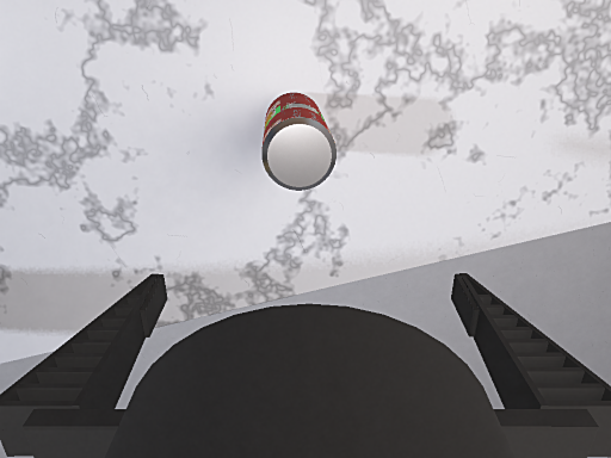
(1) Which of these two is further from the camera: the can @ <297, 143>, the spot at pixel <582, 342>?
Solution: the spot at pixel <582, 342>
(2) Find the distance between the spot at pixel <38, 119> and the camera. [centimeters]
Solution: 44.1 cm
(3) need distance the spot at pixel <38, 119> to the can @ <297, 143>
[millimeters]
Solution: 271 mm
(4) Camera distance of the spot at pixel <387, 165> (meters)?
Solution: 0.477 m
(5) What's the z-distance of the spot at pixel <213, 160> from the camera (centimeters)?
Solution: 46.5 cm
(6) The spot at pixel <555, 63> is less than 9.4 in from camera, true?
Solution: no
